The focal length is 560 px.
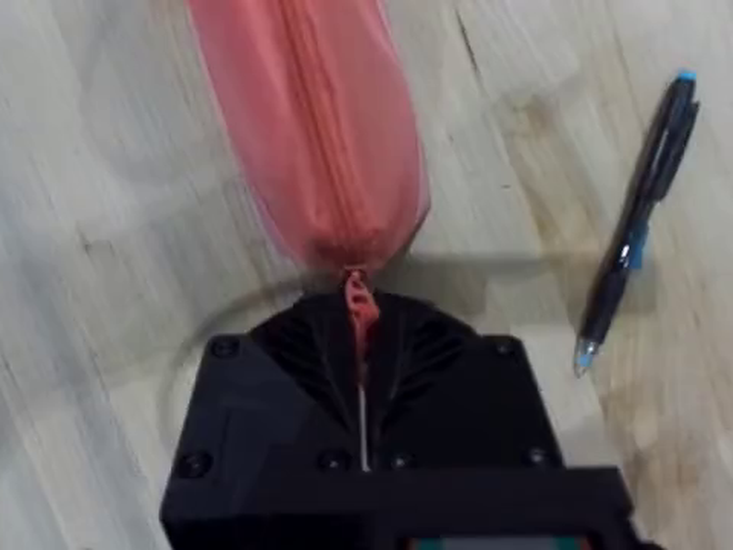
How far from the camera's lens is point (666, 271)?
26.9cm

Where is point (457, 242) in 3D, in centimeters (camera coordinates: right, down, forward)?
(4.4, -1.6, 27.1)

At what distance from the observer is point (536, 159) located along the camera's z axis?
10.49 inches

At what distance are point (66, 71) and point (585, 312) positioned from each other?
0.279m

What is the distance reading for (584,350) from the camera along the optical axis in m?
0.270

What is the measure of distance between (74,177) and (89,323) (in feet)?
0.240

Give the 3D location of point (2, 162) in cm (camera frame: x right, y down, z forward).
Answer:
(-18.2, -5.6, 27.6)

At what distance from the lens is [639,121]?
263 mm

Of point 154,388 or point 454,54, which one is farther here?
point 154,388

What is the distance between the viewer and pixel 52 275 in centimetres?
28.0

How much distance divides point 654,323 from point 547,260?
6.0cm

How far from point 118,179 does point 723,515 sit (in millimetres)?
342

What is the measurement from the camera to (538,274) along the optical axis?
0.890 feet

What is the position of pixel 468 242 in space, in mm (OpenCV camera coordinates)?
(49, -16, 271)

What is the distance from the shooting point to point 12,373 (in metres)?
0.286

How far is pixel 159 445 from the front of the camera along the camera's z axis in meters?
0.286

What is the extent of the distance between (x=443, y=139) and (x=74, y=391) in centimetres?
22.5

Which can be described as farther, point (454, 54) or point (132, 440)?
point (132, 440)

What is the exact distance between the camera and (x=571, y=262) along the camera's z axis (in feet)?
0.887

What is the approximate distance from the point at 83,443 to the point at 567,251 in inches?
10.33
